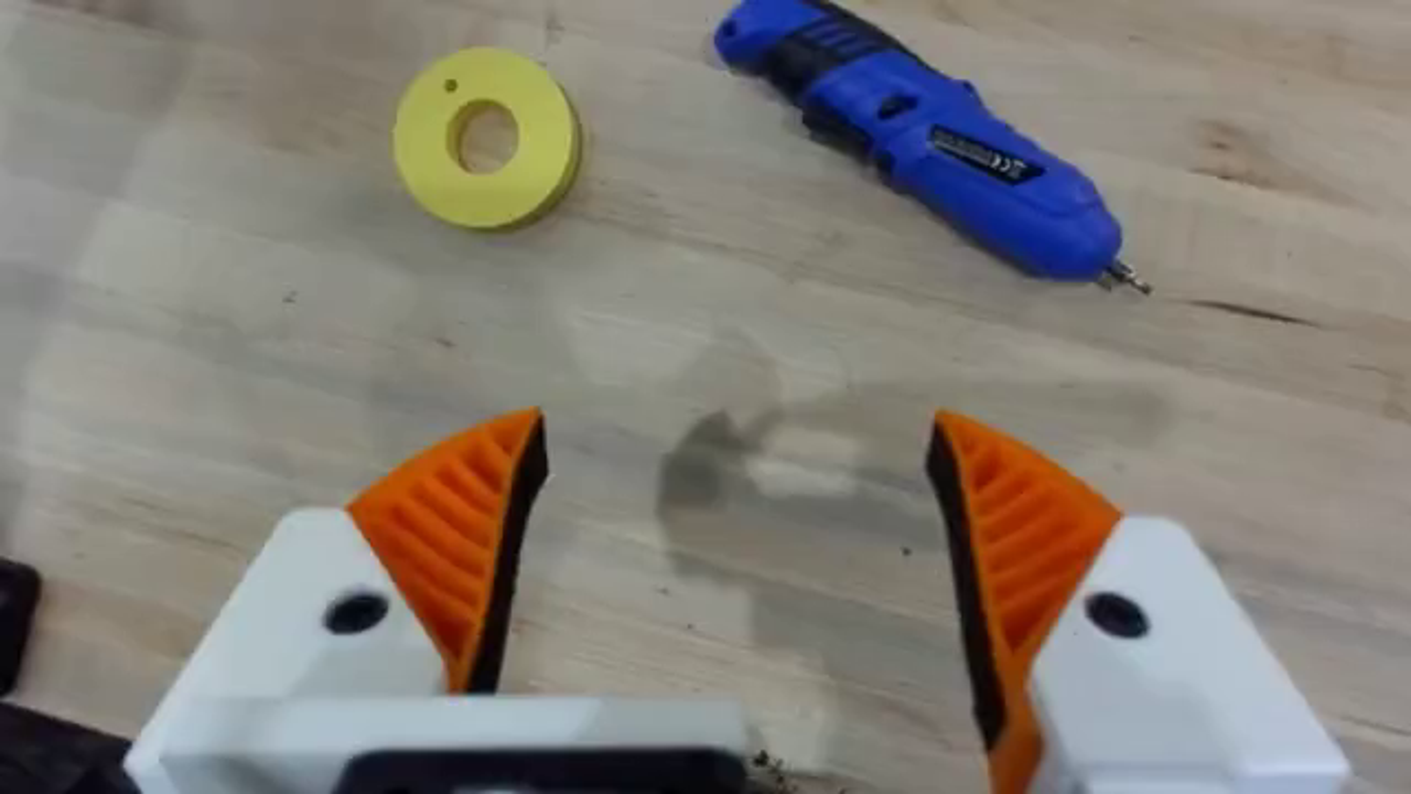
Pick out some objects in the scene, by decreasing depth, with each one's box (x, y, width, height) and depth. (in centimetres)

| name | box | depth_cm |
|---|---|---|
| black plastic object | [0, 560, 40, 137] | 41.4 |
| yellow ring | [395, 49, 185, 180] | 39.8 |
| blue electric screwdriver | [714, 0, 437, 293] | 36.2 |

